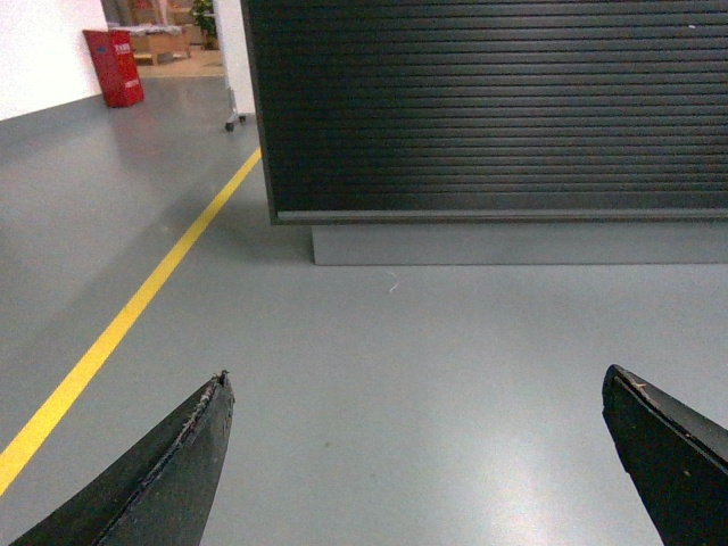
Between the spot at (495, 208) and the spot at (91, 391), the one that lies farther from the camera is the spot at (495, 208).
The z-distance from the camera to the spot at (660, 423) is 8.1 cm.
As far as I can tell, the spot at (598, 191) is 109.4 cm from the camera.
The camera sees the spot at (671, 505) at a depth of 8.0 cm.
Of the two, the spot at (645, 466) and the spot at (349, 160), the one nearest the camera is the spot at (645, 466).
